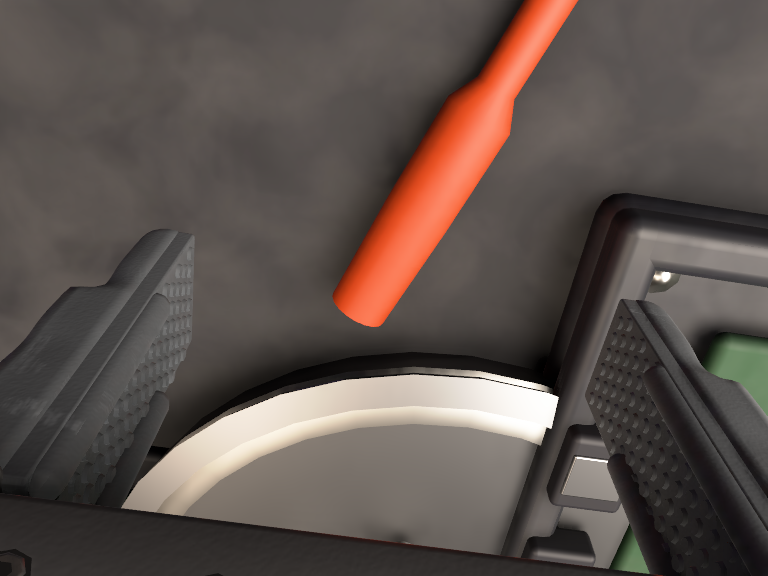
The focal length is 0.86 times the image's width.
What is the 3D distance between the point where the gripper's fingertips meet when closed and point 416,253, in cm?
7.9

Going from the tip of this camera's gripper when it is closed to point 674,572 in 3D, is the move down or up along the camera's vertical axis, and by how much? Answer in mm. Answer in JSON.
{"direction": "down", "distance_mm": 40}

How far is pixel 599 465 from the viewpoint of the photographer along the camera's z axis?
0.807ft

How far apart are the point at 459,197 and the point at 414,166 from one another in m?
0.018

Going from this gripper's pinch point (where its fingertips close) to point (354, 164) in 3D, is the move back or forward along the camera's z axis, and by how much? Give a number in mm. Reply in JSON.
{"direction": "forward", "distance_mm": 83}

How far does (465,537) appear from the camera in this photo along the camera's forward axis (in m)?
0.291

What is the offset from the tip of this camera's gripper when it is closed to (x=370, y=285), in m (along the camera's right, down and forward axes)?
(-0.009, -0.008, 0.081)

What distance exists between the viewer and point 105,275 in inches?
10.18

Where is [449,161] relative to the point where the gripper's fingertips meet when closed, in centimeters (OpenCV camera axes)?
(1.7, -4.8, 6.1)

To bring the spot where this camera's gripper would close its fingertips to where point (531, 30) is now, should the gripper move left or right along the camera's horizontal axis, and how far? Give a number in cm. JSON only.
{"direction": "right", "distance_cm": 4.1}

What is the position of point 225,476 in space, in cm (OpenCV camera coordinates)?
(-6.5, 7.8, 27.3)

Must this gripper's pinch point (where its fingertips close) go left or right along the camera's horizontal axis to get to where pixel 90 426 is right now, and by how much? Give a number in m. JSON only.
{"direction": "left", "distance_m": 0.044}

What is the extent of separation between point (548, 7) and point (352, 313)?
0.389 feet

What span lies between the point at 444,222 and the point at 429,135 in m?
0.029

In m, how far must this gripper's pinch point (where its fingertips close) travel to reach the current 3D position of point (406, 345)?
0.119

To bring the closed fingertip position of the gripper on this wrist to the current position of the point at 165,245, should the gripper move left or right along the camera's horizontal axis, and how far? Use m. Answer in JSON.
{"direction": "left", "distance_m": 0.048}

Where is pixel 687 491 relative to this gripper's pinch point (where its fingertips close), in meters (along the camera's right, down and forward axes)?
(0.046, 0.027, -0.043)

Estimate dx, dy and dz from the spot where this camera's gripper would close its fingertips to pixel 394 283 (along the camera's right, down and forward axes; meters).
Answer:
(0.000, -0.009, 0.081)

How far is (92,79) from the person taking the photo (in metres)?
0.224

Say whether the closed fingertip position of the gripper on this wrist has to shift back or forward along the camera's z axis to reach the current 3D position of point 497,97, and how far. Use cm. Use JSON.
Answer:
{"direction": "forward", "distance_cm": 5.6}
